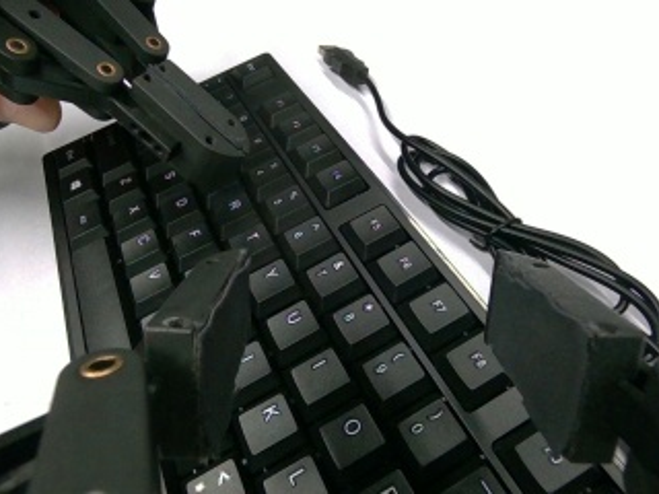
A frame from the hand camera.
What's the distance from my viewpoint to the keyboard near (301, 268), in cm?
approx. 15.5 cm
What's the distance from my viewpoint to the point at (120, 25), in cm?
approx. 15.9 cm
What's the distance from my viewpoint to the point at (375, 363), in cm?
approx. 12.9 cm
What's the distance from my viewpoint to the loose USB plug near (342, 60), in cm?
approx. 24.0 cm
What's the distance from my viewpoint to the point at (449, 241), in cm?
approx. 17.5 cm
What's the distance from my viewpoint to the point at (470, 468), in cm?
approx. 11.2 cm
